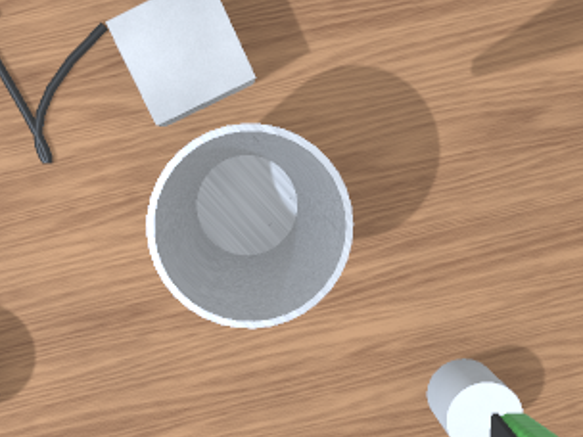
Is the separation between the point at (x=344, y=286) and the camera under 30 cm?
no
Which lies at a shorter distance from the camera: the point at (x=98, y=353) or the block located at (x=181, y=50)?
the block located at (x=181, y=50)
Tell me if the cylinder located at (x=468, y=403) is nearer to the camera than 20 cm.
no
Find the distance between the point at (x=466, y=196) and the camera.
40.0 cm
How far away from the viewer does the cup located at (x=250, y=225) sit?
38.9 cm
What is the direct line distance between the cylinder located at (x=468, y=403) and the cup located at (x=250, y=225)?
14.6 cm
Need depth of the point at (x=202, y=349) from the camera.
39.9 cm
